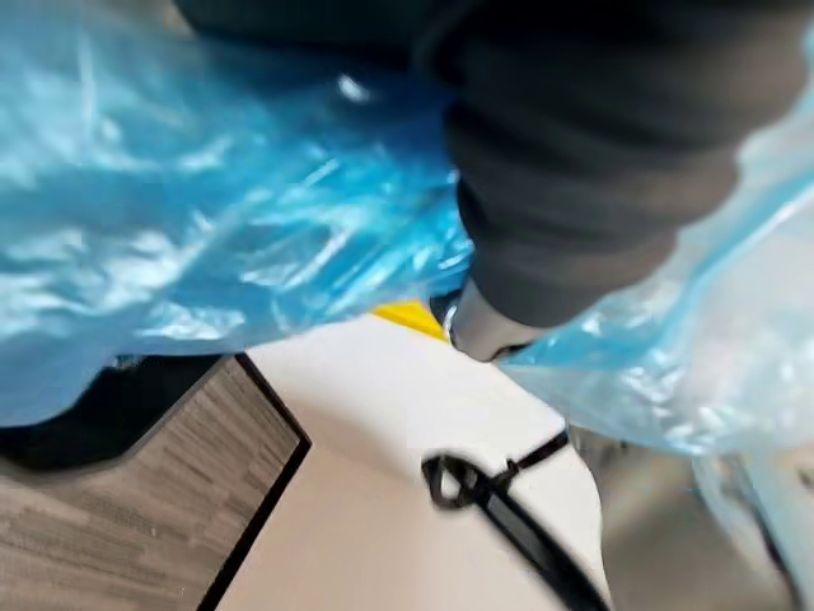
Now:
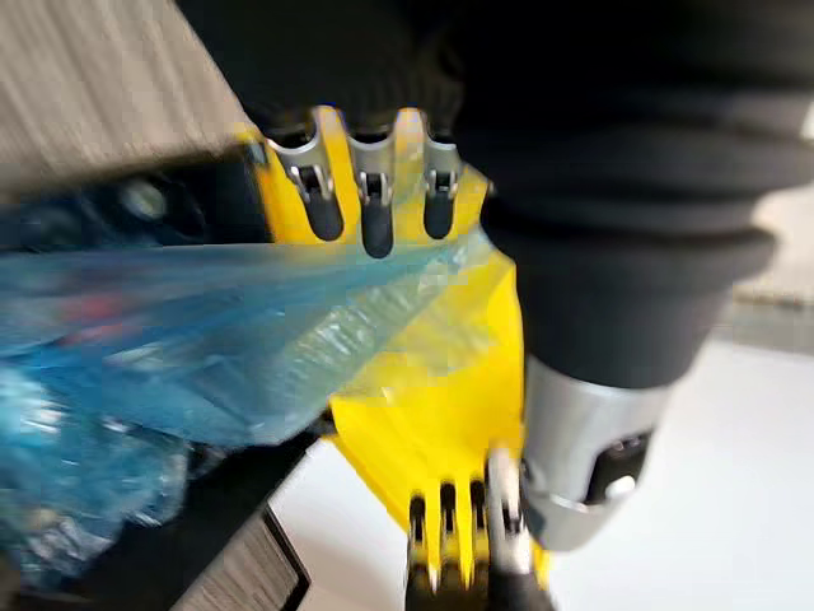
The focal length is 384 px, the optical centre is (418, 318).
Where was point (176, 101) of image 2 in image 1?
out of view
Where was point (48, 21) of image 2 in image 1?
out of view
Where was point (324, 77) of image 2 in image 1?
on the gripper
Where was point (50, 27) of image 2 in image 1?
out of view
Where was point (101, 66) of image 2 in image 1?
out of view
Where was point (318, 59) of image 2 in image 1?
on the gripper
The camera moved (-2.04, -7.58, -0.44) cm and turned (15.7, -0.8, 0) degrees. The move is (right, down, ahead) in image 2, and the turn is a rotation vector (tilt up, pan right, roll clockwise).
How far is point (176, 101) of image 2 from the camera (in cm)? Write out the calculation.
Same point in image 1: out of view, so can't triangulate
Depth by eye: about 65.9 cm
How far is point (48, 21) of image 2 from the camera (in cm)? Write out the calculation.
Same point in image 1: out of view, so can't triangulate
Depth by eye: about 49.2 cm
